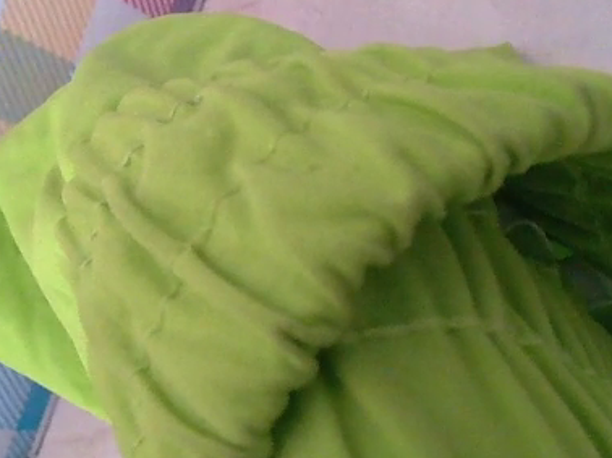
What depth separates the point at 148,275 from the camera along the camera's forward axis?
0.075 metres

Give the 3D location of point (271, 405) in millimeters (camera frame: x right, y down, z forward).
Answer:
(-4, 18, 64)

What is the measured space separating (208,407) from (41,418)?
2.630 feet

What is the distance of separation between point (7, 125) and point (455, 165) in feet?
2.237

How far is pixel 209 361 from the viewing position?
0.067m

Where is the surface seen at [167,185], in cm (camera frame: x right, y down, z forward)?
(-1.7, -0.5, 8.0)

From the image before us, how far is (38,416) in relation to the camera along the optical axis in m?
0.762

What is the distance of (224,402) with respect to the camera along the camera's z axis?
6.5 centimetres

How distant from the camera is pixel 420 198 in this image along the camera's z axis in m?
0.072

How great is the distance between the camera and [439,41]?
0.467 m

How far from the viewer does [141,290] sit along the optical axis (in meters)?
0.074

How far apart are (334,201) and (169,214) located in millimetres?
21

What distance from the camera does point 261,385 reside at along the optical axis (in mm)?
64

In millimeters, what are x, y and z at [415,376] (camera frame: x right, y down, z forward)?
(12, 17, 71)

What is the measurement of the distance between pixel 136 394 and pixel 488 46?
0.419m

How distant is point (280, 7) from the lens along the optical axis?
1.957 feet
